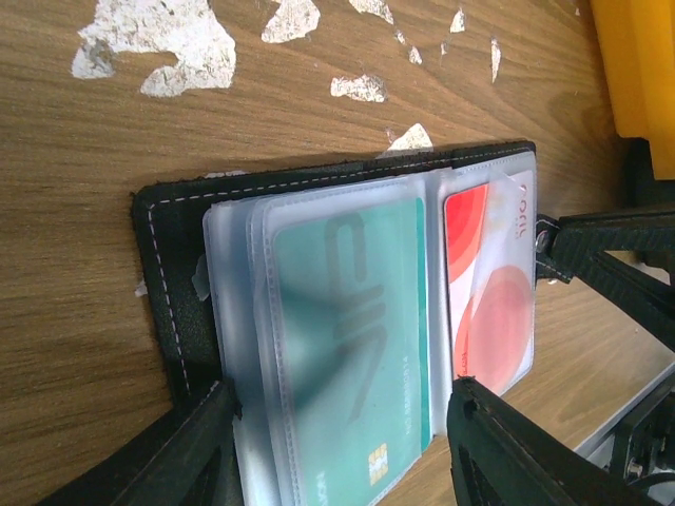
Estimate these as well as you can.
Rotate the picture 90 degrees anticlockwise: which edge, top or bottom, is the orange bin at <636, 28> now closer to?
Top.
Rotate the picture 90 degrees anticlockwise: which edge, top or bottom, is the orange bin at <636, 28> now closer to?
Top.
